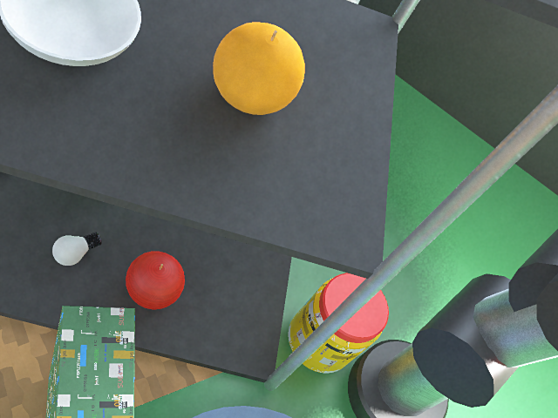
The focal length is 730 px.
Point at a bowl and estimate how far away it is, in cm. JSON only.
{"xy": [72, 28], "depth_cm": 62.6}
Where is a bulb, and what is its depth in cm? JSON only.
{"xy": [74, 247], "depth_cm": 80.9}
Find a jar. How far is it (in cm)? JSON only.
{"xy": [348, 334], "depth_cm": 78.4}
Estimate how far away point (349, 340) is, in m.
0.793
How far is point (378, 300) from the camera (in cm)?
81.9
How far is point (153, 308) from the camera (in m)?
0.812
